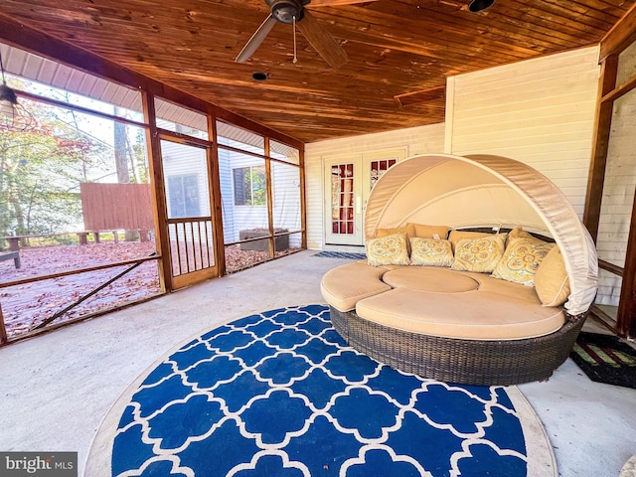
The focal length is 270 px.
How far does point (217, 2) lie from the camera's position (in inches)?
84.0

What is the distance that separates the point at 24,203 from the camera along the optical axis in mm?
2635

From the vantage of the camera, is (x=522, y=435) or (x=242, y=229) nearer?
(x=522, y=435)

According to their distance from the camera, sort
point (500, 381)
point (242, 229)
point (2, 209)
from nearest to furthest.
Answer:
point (500, 381), point (2, 209), point (242, 229)

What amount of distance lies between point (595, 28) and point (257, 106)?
4.22m

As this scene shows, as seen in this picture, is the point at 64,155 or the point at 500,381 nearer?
the point at 500,381

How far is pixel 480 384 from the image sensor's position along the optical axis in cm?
181

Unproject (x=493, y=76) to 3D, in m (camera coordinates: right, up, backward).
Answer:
(2.22, 2.06, -3.38)

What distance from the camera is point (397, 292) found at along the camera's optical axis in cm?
226

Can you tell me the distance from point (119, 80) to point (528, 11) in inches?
168

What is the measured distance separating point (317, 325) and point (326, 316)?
232mm

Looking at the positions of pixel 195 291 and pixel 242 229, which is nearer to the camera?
pixel 195 291

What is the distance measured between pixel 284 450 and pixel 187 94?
4484mm

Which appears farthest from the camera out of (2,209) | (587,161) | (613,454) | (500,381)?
(587,161)

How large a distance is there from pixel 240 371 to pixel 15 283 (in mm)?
2368

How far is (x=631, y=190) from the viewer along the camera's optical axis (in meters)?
2.91

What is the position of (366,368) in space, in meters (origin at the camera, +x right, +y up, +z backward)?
(0.37, -0.99, -2.04)

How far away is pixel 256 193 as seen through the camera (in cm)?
788

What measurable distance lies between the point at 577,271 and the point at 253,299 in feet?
10.5

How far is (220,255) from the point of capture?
4676 millimetres

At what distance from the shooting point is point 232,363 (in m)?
2.13

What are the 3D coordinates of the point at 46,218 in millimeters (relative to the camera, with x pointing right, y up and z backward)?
(-2830, 212, -2773)

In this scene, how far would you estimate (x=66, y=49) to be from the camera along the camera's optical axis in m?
2.67
